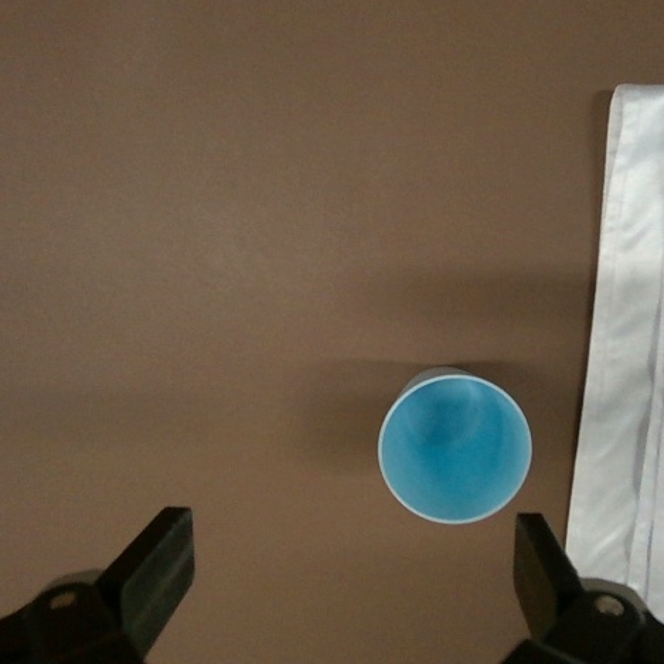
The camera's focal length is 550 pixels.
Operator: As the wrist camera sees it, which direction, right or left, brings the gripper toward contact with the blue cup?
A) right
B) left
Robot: A
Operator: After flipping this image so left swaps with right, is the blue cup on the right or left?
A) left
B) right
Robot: A
